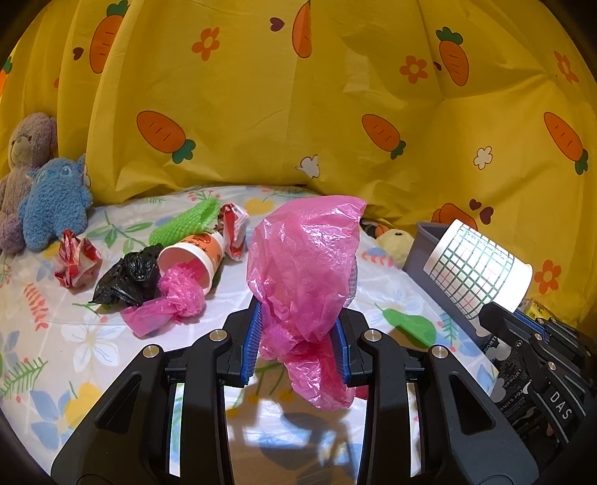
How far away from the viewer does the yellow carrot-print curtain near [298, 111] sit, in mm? Around 392 millimeters.
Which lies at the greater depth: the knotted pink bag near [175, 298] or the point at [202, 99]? the point at [202, 99]
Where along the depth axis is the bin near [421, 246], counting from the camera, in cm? The depth is 32.7 centimeters.
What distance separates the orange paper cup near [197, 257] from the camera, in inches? It's about 8.9 inches away.
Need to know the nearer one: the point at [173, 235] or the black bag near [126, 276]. The black bag near [126, 276] is in front.
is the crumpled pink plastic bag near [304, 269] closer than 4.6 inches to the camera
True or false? True.
